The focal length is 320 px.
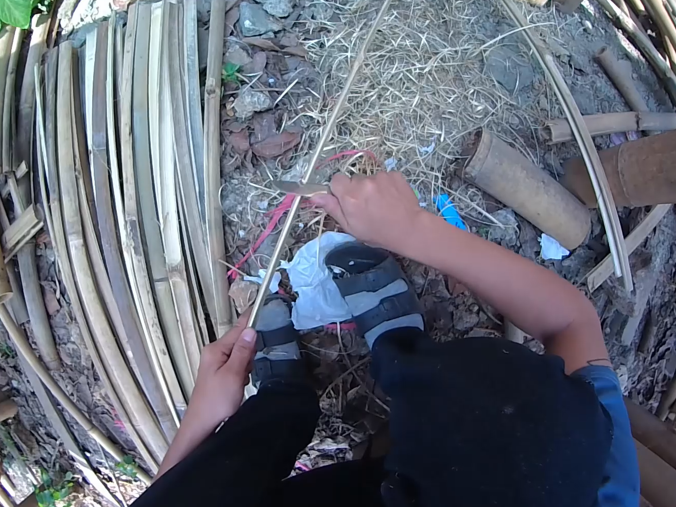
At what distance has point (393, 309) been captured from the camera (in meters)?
0.455

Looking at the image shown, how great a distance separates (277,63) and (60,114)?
0.443 metres

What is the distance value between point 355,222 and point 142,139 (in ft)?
1.240

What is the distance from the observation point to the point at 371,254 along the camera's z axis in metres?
0.497

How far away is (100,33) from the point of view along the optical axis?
0.373 meters

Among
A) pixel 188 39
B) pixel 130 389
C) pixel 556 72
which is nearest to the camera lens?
pixel 556 72

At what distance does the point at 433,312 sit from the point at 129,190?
54.7cm

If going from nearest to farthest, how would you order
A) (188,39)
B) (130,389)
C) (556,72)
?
(556,72), (188,39), (130,389)

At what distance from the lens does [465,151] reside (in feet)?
1.638

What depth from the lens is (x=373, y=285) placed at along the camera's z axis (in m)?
0.457

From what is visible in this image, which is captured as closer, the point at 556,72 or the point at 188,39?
the point at 556,72

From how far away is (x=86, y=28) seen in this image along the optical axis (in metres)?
0.435

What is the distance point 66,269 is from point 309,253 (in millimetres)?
449

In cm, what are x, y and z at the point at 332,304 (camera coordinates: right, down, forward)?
(-0.8, 8.2, 51.2)

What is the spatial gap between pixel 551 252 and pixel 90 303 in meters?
0.840

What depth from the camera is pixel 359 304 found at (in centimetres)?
46.8

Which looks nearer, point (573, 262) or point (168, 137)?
point (168, 137)

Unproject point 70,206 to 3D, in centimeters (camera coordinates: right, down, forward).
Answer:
(-47.4, -8.2, 41.2)

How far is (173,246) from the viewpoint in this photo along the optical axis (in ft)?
1.511

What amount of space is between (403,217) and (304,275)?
20.9 cm

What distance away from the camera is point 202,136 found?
467 mm

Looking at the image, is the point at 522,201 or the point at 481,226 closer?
the point at 522,201

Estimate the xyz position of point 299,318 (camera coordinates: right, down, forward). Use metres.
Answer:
(-0.060, 0.101, 0.485)
